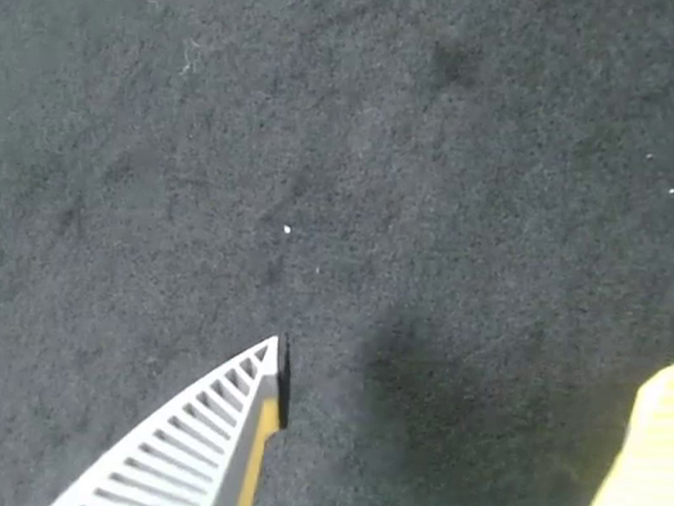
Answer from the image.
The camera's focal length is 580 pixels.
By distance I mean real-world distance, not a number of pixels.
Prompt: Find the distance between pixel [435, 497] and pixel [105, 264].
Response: 4.4 in

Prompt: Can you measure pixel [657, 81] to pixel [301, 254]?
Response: 3.8 in

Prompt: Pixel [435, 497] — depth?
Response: 5.4 in

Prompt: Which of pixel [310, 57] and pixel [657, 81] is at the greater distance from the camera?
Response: Pixel [310, 57]

